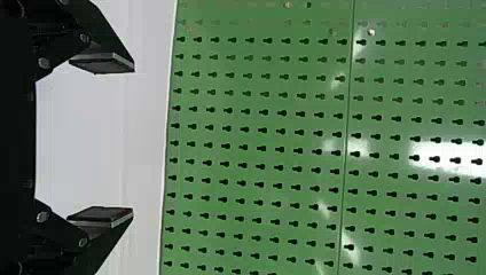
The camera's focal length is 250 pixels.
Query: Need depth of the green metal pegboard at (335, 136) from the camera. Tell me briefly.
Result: Its depth is about 659 mm.
